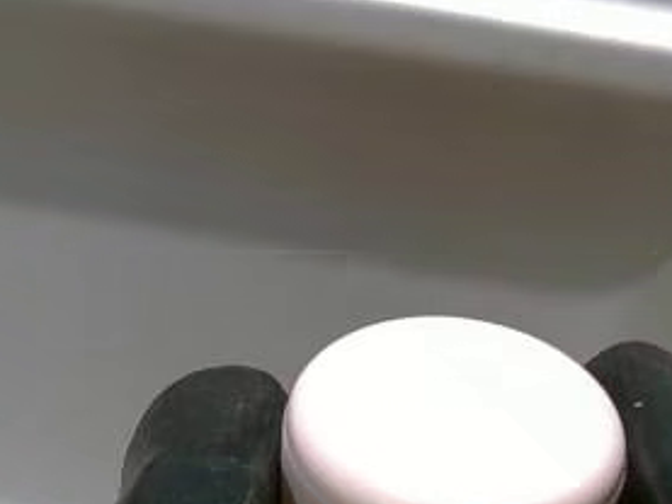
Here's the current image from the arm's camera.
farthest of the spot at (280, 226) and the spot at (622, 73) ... spot at (280, 226)
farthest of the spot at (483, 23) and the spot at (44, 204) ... spot at (44, 204)
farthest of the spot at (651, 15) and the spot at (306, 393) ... spot at (651, 15)
